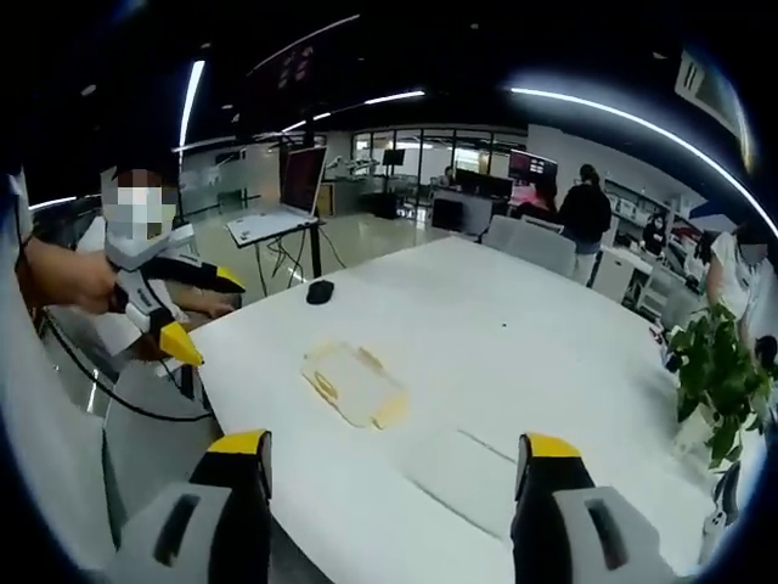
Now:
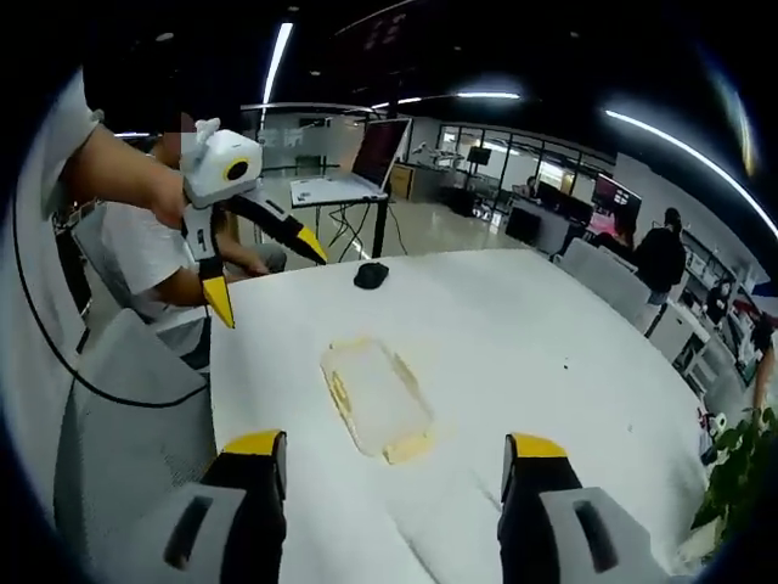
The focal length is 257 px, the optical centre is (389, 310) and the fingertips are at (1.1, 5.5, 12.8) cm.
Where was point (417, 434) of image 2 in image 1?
[394, 403]
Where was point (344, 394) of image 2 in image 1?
[329, 386]
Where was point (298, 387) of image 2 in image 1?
[287, 393]
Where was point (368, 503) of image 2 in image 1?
[373, 462]
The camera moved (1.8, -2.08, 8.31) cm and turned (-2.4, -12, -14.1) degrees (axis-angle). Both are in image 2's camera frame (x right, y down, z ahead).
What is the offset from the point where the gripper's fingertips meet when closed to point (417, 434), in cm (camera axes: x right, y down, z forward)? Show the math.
In image 1: (394, 403)
Lens distortion: too large to triangulate
Depth by eye ≈ 29.1 cm
Right of the camera ≈ 3.5 cm
Down from the camera ≈ 15.4 cm
Offset = (right, down, depth) - fingertips = (3.5, 15.4, 29.1) - (1.1, 5.5, 12.8) = (2.4, 9.9, 16.3) cm
Between the fingers? no
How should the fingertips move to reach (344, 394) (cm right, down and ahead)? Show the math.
In image 1: (329, 386)
Lens distortion: small
Without the rotation = (329, 386) rotated by (2.4, 12, 14.1) degrees = (369, 363)
Parallax in y = 363 - 394 = -31 px
Pixels from centre = 363 - 310 = 53 px
Depth = (focal length × move down - pixels from centre × move ahead) / parallax = (257 × (-2.08) - 53 × 8.31) / (-31) = (-534.56 - 440.43) / (-31) = -974.99 / (-31) = 31.5 cm
Right of the camera ≈ -5.7 cm
Down from the camera ≈ 10.9 cm
Offset = (right, down, depth) - fingertips = (-5.7, 10.9, 31.5) - (1.1, 5.5, 12.8) = (-6.8, 5.4, 18.7) cm
Between the fingers? no
